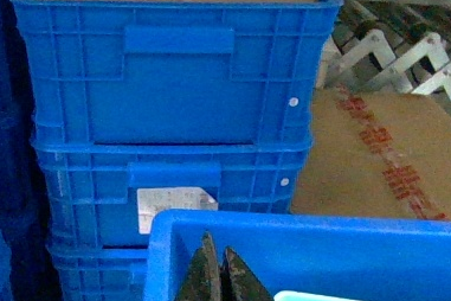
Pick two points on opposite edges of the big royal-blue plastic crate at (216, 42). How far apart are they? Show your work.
Real size ~ 29.7 cm
Edges: (24, 37), (322, 45)
Size in the image = sqrt((322 - 24)**2 + (45 - 37)**2) = 298 px
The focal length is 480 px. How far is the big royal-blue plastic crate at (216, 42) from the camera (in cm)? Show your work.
Depth = focal length * real size / size in the image = 480 * 29.7 / 298 = 47.8 cm
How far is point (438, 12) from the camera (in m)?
1.07
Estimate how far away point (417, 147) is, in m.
0.82
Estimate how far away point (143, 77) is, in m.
0.49
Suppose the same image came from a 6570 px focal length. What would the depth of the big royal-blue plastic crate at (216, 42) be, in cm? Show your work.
Depth = focal length * real size / size in the image = 6570 * 29.7 / 298 = 654.8 cm
